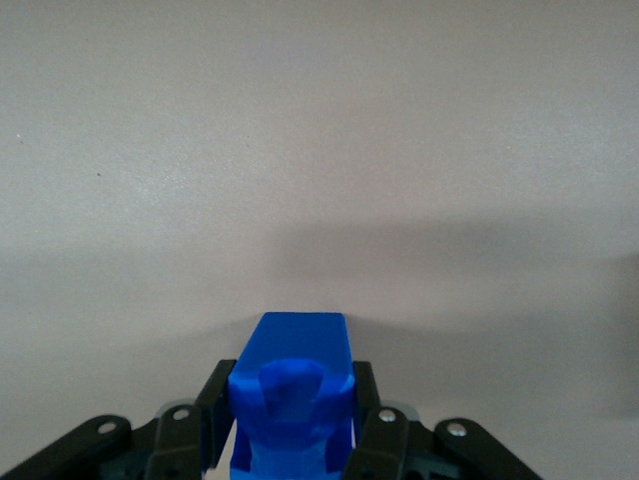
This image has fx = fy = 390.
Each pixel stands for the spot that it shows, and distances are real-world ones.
1. dist the spot at x=464, y=133 to the spot at x=196, y=403?
about 0.178 meters
2. Which object lies further away from the lens, the spot at x=196, y=403 or the spot at x=13, y=253?
the spot at x=13, y=253
3. Let me know the depth of the spot at x=495, y=84.
about 0.201 meters
4. Work out how far the spot at x=177, y=48 is from the camera's viewpoint.
about 0.200 meters
5. distance from camera to the spot at x=464, y=133?
about 0.203 meters
6. From the camera's point of view, is the spot at x=84, y=138 or the spot at x=311, y=442 farther away?
the spot at x=84, y=138
7. How much distance lies between the spot at x=311, y=442 and the spot at x=495, y=84, point to point?
about 0.191 meters
